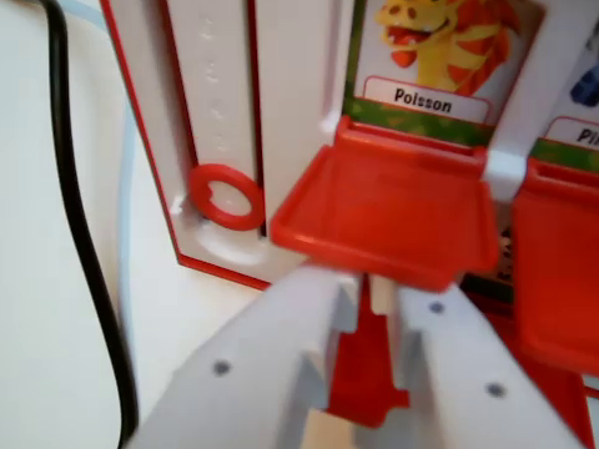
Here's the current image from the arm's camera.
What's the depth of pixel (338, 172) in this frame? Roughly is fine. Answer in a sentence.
It's roughly 69 mm from the lens.
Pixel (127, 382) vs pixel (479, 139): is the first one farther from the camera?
Yes
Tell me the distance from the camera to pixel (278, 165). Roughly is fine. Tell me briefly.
Around 84 mm.
